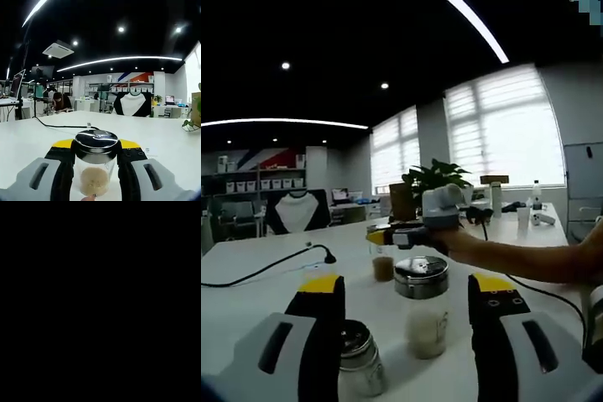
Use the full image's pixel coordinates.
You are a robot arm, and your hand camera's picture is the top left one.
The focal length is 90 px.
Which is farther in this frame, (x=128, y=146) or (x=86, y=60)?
(x=86, y=60)

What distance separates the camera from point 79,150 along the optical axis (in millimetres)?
88

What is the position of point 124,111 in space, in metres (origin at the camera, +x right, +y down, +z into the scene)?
(0.270, 0.119, 0.962)

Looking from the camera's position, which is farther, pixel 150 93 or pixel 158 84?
pixel 158 84

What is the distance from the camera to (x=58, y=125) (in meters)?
0.464

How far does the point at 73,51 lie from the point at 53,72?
5.130 ft

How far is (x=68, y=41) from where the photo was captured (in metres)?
2.493

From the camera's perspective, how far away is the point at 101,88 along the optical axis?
388.6 centimetres

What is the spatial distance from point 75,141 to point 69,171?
4.9 centimetres

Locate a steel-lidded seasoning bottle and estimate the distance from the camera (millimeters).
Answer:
[94,165], 84 millimeters

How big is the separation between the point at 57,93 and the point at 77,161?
207.4 centimetres

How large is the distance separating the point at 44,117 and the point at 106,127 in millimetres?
476

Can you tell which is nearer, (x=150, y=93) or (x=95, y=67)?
(x=150, y=93)

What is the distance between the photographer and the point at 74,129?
43.3cm

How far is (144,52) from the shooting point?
9.991 ft

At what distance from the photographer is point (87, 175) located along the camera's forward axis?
82 millimetres

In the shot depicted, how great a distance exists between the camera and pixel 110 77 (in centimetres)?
510.3

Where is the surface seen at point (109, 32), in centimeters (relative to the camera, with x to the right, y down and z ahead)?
(30.7, -211.1, 214.3)
